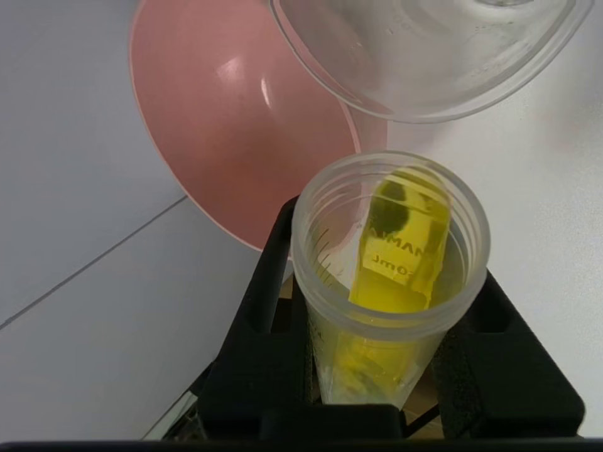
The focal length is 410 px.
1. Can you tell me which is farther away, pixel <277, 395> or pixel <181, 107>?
Pixel <181, 107> lies farther out.
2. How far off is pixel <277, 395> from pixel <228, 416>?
The distance is about 8 mm.
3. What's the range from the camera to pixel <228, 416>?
66 mm, roughly.
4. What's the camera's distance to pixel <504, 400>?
Estimated at 64 mm.
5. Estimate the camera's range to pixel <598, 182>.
Around 186 mm.
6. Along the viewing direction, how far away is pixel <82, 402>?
440 mm from the camera.
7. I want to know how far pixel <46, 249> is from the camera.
It's 316 mm away.
